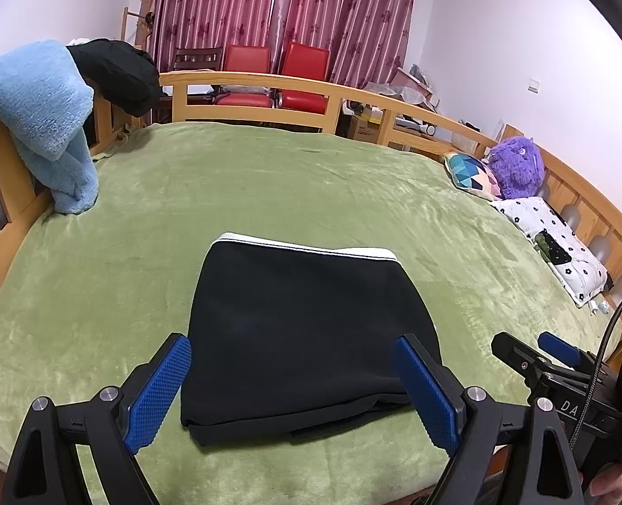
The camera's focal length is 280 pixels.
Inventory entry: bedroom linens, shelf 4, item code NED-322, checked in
Operator: Identify whichever of the point at x=296, y=335 and pixel x=294, y=473 lies farther from the camera.
Robot: Of the point at x=296, y=335 and pixel x=294, y=473, the one sitting further away is the point at x=296, y=335.
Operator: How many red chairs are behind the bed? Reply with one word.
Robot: Two
Operator: How far is the green fleece blanket at x=251, y=201 from where the picture was taken? A rough figure will do.
Robot: Along the camera's viewing axis, the green fleece blanket at x=251, y=201 is 63 centimeters out.
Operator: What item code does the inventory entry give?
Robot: The item code is NED-322.
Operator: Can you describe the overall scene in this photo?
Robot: A folded black piece of fabric with a white edge lies on a green plush bed cover, with black and blue gripper jaws reaching in from the bottom. The bed has wooden rails, with a light blue fluffy cloth hanging at the left and cushions at the right. Chairs and patterned curtains are visible behind it.
